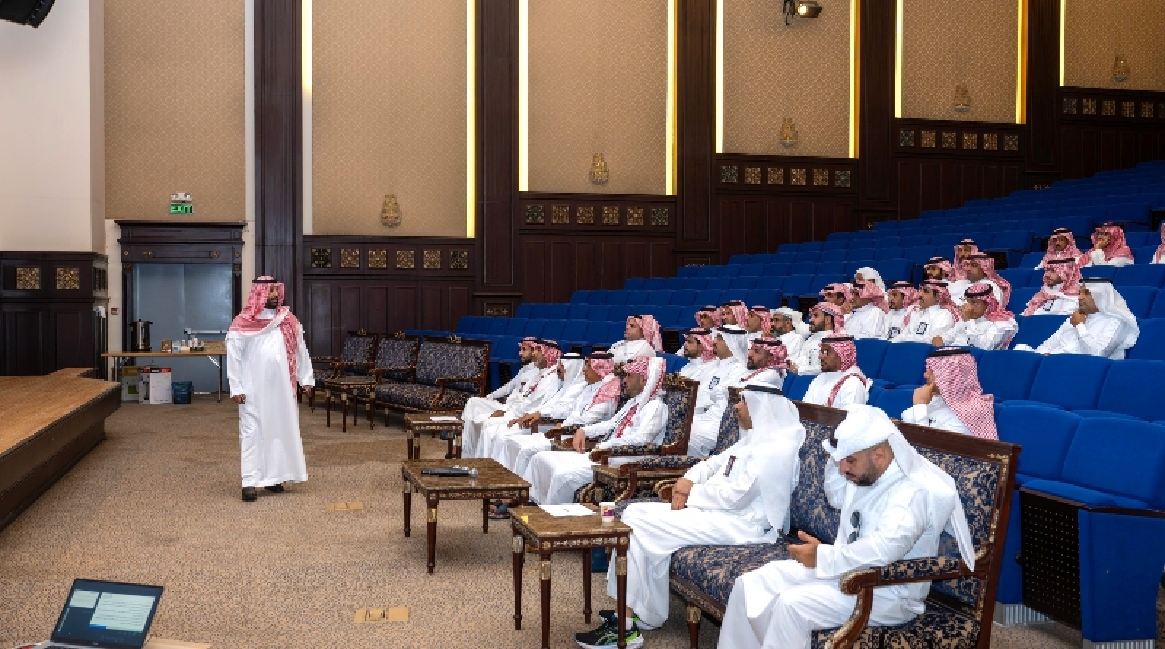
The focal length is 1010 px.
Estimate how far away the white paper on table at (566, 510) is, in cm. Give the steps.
Endpoints: (538, 505), (595, 513)
True size ~ 22.0 cm
Size in pixels = sqrt((595 - 538)**2 + (513 - 505)**2) = 58 px
Distance = focal length * true size / size in pixels = 1010 * 22.0 / 58 = 383.1 cm
